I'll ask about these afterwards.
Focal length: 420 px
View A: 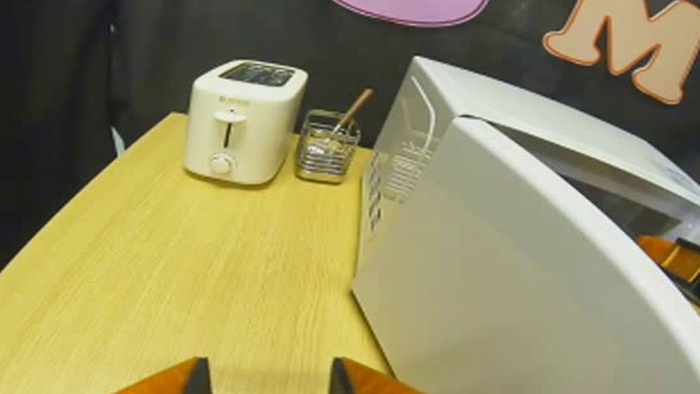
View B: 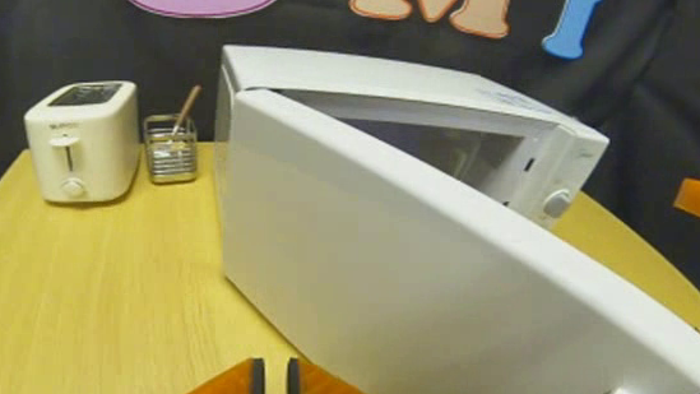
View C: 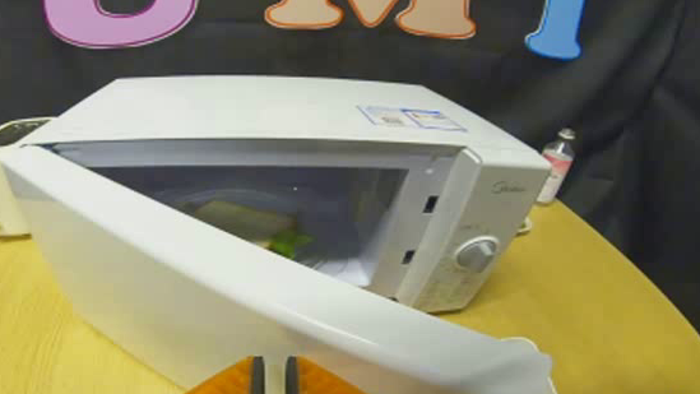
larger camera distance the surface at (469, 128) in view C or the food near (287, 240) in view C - The food near (287, 240) in view C.
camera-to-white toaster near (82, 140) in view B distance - 15.5 inches.
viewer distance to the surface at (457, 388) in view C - 5.2 inches.
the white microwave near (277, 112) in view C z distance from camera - 12.9 inches.
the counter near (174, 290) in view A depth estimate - 13.2 inches.
